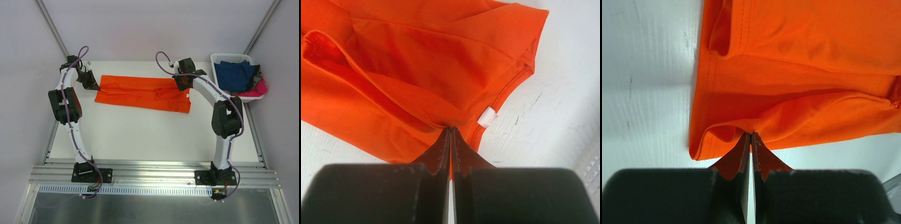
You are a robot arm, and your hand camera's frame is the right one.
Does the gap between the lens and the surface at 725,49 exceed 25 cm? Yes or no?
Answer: No
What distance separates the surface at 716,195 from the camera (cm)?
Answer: 3.5 cm
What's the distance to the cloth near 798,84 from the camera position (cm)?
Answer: 22.8 cm
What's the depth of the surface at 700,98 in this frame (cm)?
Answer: 17.6 cm
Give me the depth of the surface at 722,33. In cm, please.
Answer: 15.0 cm
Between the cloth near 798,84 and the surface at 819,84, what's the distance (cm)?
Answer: 4.0 cm
